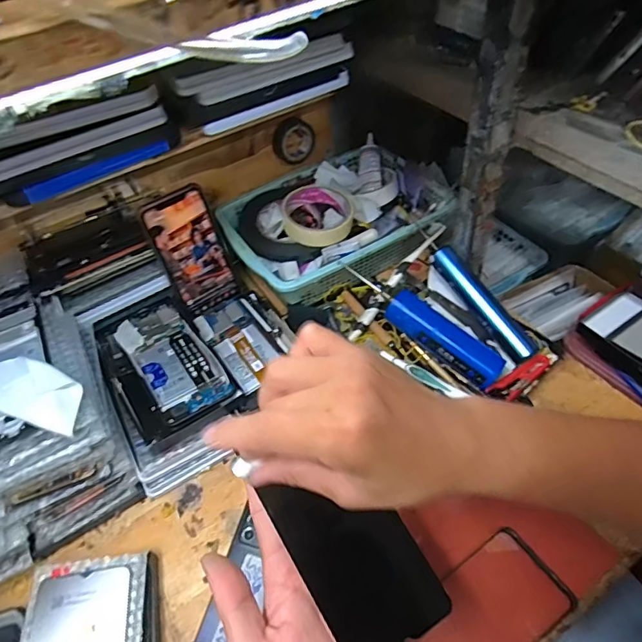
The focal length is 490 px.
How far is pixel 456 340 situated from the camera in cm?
50.5

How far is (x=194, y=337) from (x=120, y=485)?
0.163 m

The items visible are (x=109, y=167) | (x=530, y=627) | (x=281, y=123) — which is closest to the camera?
(x=530, y=627)

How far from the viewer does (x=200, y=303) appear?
1.894 ft

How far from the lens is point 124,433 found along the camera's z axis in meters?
0.465

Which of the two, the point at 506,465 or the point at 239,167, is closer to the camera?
the point at 506,465

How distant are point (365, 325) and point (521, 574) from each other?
278 mm

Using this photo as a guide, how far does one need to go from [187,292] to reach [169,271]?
1.33 inches

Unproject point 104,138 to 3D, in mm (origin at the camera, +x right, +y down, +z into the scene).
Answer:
(-197, -166, 441)

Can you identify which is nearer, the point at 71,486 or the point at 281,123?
the point at 71,486

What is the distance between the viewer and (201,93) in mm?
470

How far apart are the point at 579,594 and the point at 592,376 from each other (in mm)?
218

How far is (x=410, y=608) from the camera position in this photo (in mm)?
289

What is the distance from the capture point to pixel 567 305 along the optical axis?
69.0 centimetres

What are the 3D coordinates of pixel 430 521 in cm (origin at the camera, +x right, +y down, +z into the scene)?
(9.5, 17.3, 41.9)

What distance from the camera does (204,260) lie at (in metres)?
0.559

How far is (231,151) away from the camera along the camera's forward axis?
59.9 centimetres

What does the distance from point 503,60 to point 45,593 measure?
0.569 metres

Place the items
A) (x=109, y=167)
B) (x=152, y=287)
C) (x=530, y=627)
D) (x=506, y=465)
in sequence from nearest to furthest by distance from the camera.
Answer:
(x=506, y=465) → (x=530, y=627) → (x=109, y=167) → (x=152, y=287)

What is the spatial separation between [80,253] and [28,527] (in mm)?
260

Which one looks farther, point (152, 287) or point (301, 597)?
point (152, 287)

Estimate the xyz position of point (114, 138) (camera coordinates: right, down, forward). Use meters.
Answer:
(-0.190, -0.167, 0.446)

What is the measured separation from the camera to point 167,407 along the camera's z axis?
1.540ft
